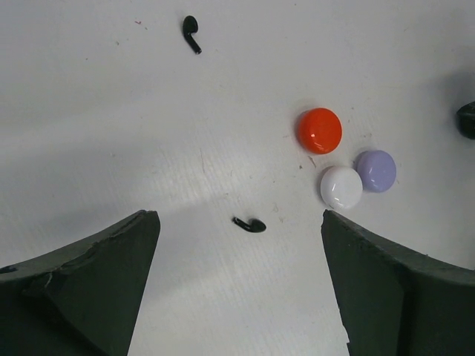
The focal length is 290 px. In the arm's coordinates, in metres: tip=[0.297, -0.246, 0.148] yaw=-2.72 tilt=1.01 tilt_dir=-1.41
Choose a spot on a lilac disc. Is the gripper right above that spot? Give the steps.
Lilac disc: at (376, 166)
Where the gripper would land: (187, 210)
Error right in the picture ≈ 0.206 m
Error up in the picture ≈ 0.048 m
Picture right, in the arm's axes = (cos(yaw), sin(yaw)) = (cos(-2.72), sin(-2.72)) = (-0.912, -0.409)
Picture up, in the arm's axes = (-sin(yaw), cos(yaw)) = (0.409, -0.912)
Move = error right * picture right + error up * picture up = 0.206 * (-0.912, -0.409) + 0.048 * (0.409, -0.912) = (-0.168, -0.128) m
New position = tip + move = (0.297, -0.246) + (-0.168, -0.128) = (0.129, -0.374) m
Length of the move = sqrt((-0.168)^2 + (-0.128)^2) = 0.211 m
Lined up (within 0.02 m)? 0.211 >= 0.02, so no
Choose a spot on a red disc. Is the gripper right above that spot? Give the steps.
Red disc: at (319, 126)
Where the gripper would land: (187, 210)
Error right in the picture ≈ 0.129 m
Error up in the picture ≈ 0.086 m
Picture right, in the arm's axes = (cos(yaw), sin(yaw)) = (cos(-2.72), sin(-2.72)) = (-0.912, -0.409)
Picture up, in the arm's axes = (-sin(yaw), cos(yaw)) = (0.409, -0.912)
Move = error right * picture right + error up * picture up = 0.129 * (-0.912, -0.409) + 0.086 * (0.409, -0.912) = (-0.082, -0.131) m
New position = tip + move = (0.297, -0.246) + (-0.082, -0.131) = (0.215, -0.377) m
Length of the move = sqrt((-0.082)^2 + (-0.131)^2) = 0.155 m
Lined up (within 0.02 m)? 0.155 >= 0.02, so no
